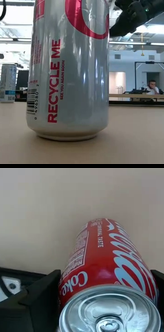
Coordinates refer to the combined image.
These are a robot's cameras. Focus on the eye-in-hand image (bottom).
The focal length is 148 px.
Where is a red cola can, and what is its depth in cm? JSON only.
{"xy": [107, 281], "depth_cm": 7.4}
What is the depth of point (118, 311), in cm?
7.7
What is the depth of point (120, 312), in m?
0.08
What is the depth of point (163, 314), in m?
0.09
